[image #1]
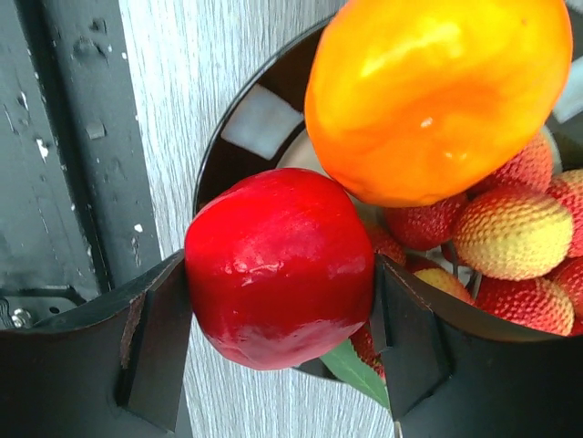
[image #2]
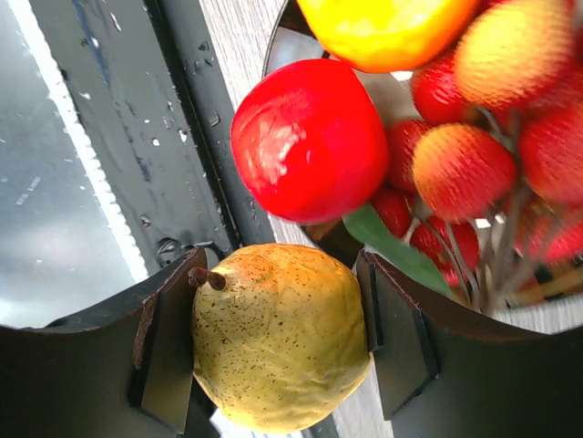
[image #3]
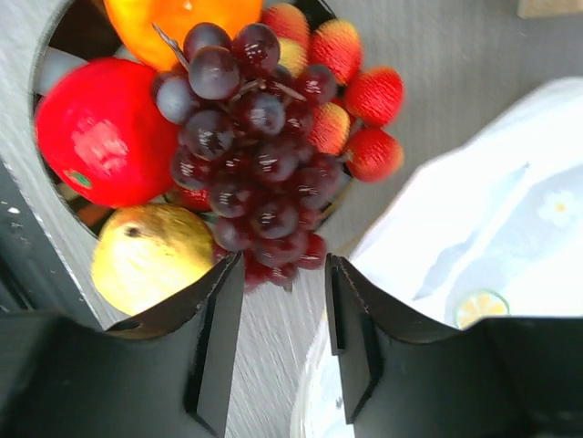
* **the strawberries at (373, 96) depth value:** 8.8 inches.
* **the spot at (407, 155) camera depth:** 13.2 inches.
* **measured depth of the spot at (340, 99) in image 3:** 9.2 inches.
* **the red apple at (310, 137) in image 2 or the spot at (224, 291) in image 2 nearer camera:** The spot at (224, 291) in image 2.
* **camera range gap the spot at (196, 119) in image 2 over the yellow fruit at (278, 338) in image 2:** 6.7 inches.
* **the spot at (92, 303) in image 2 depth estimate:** 16.0 inches.
